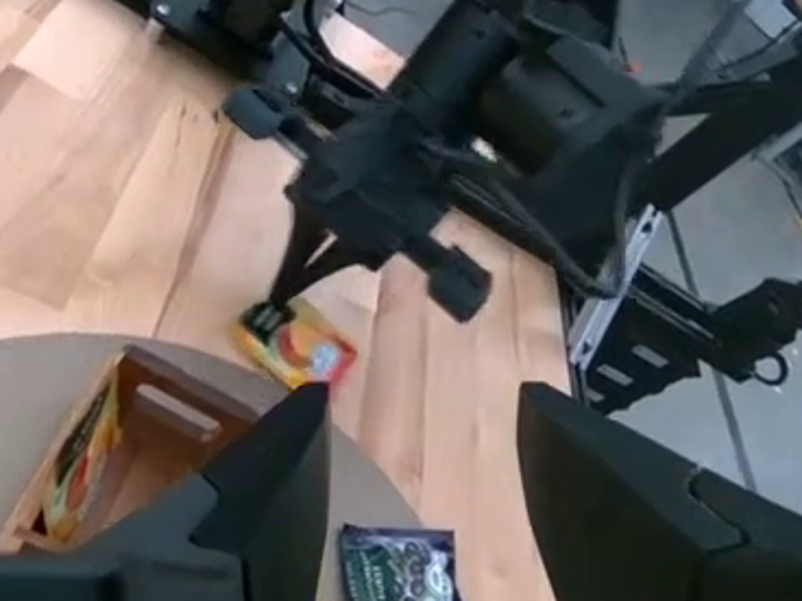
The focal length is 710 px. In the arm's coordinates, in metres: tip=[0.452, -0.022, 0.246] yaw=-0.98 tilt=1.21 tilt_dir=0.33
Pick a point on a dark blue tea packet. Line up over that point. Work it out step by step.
Dark blue tea packet: at (397, 560)
Going straight down, the gripper lands: below the image
Gap right in the image ≈ 0.163 m
Gap up in the image ≈ 0.104 m
Image right, in the arm's axes = (cos(yaw), sin(yaw)) = (cos(-0.98), sin(-0.98)) = (0.557, -0.830)
Image up, in the arm's axes = (-sin(yaw), cos(yaw)) = (0.830, 0.557)
Move = gap right × image right + gap up × image up = 0.163 × (0.557, -0.830) + 0.104 × (0.830, 0.557) = (0.177, -0.077) m
Goal = tip + move = (0.452, -0.022) + (0.177, -0.077) = (0.629, -0.099) m
Length of the move = √(0.177² + (-0.077)²) = 0.193 m
Lined up already (within 0.02 m)? 0.193 ≥ 0.02, so no
